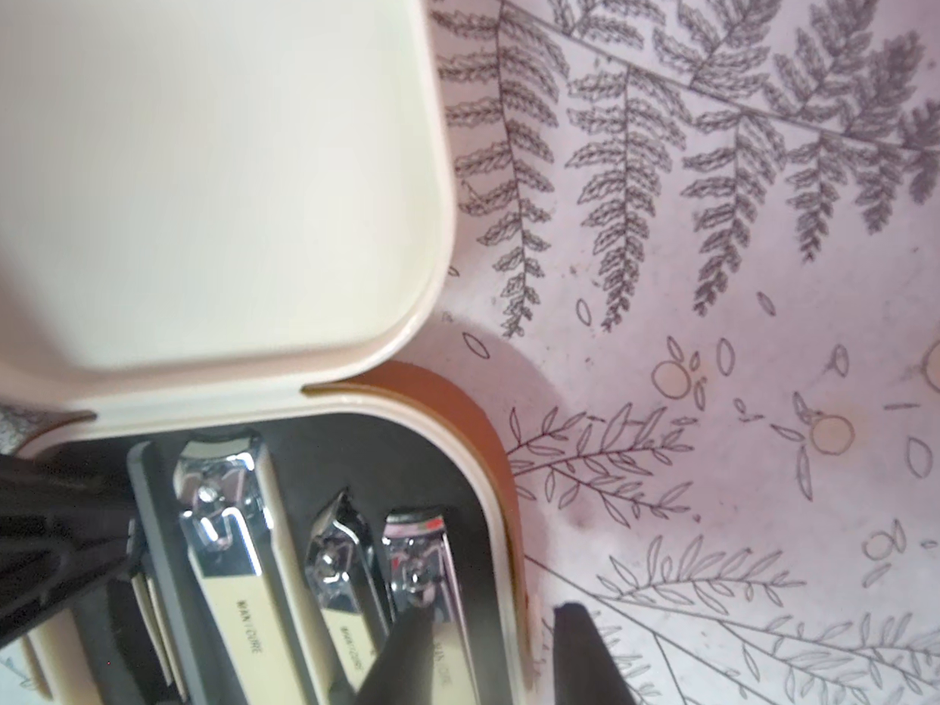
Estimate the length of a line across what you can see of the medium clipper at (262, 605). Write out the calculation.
Actual size ≈ 1.9 cm
Endpoints: (215, 620), (306, 592)
Size in the image = √((306 - 215)² + (620 - 592)²) = 95 px
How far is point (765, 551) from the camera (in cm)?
11.2
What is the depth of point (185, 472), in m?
0.089
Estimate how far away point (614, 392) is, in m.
0.106
